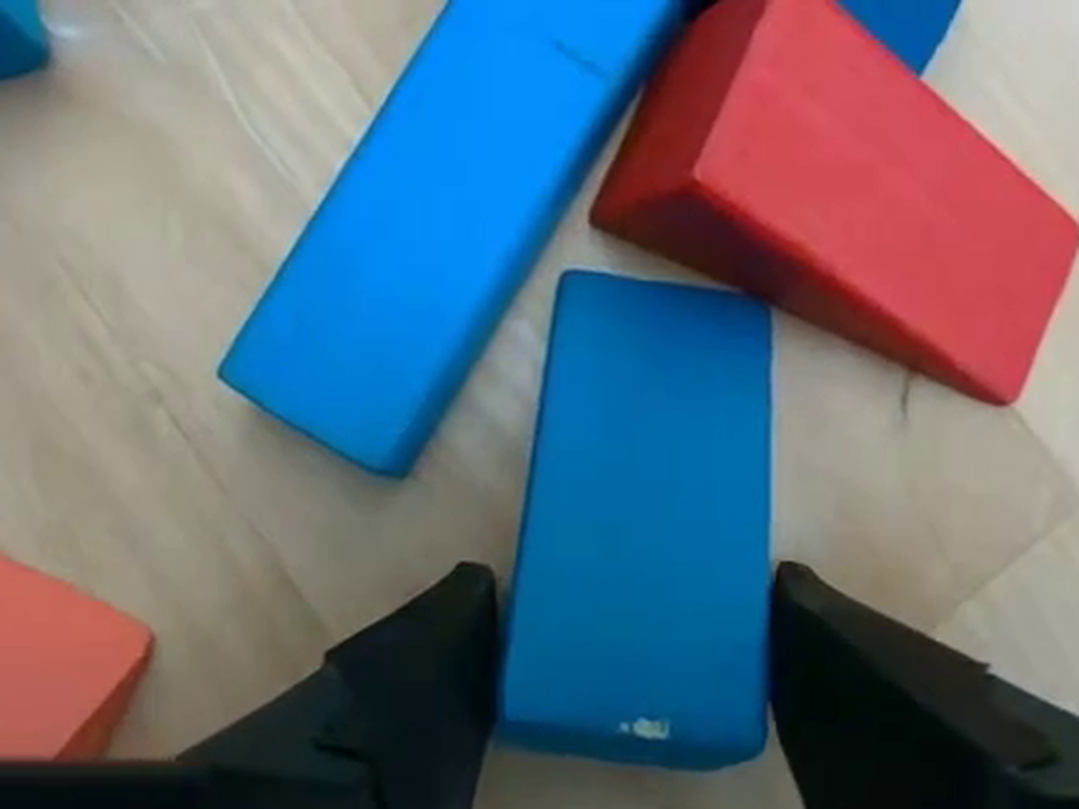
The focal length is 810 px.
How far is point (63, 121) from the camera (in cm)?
10.8
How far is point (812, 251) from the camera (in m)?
0.094
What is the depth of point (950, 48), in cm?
11.5
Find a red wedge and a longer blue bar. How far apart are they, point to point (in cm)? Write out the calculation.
Red wedge: pixel (842, 186), depth ~ 9.4 cm
Longer blue bar: pixel (464, 214), depth ~ 9.6 cm
Difference in the image plane ~ 4.4 cm
Depth difference = 9.6 - 9.4 = 0.2 cm
Total distance = sqrt(difference in the image plane**2 + depth difference**2) = sqrt(4.4**2 + 0.2**2) = 4.4 cm
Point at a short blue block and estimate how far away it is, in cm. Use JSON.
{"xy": [647, 512], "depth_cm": 9.6}
